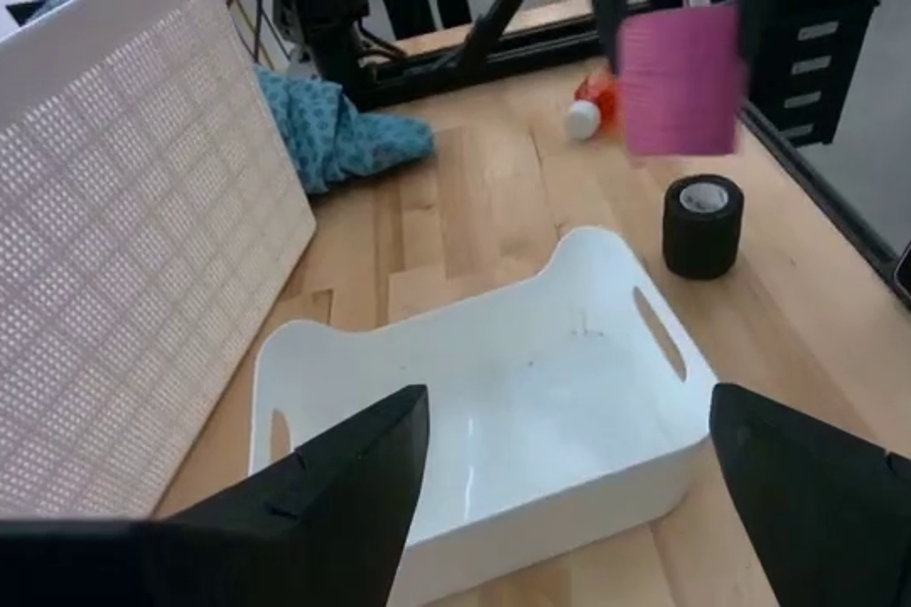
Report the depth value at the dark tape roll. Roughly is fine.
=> About 332 mm.
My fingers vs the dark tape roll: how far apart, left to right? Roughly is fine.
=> Right 99 mm.
